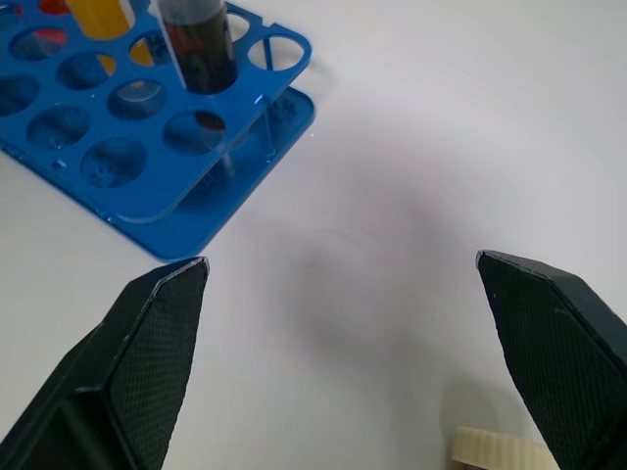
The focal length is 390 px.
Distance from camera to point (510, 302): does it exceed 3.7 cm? yes
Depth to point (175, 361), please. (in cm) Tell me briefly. That's 7.7 cm.
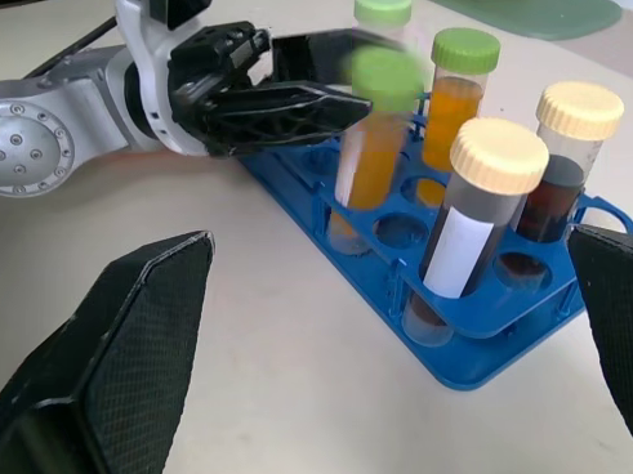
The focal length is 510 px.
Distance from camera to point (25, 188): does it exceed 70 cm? no
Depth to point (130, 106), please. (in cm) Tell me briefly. That's 27.9 cm.
